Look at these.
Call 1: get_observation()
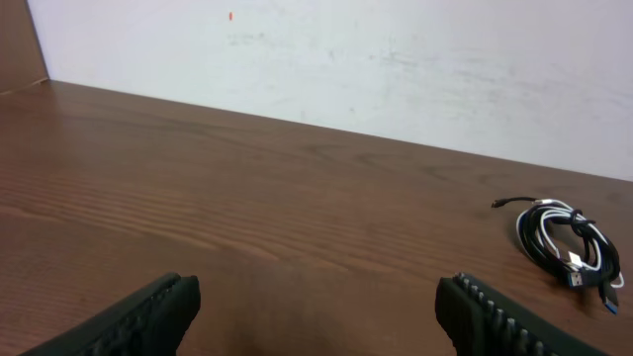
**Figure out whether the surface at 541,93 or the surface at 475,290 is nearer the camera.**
the surface at 475,290

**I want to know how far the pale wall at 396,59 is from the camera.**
54.7 centimetres

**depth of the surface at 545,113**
57.0 centimetres

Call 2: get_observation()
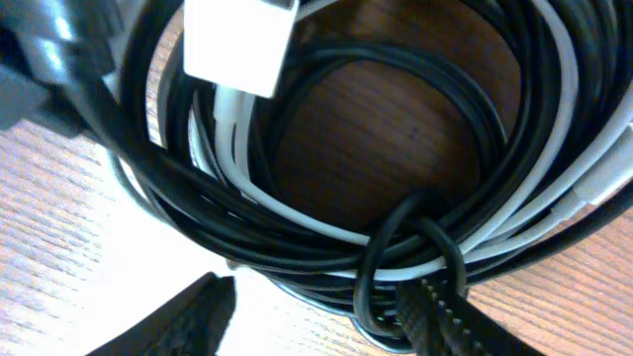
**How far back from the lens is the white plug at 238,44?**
5.4 centimetres

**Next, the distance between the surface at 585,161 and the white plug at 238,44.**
8.1 centimetres

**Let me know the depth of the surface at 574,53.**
7.3 centimetres

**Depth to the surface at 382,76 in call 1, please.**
56.3 centimetres

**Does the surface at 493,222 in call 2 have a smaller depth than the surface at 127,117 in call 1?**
yes

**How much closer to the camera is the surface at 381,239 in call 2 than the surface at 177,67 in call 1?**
50.6 centimetres

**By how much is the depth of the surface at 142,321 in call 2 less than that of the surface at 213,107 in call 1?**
55.8 centimetres

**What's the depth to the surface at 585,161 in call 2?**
7.4 centimetres

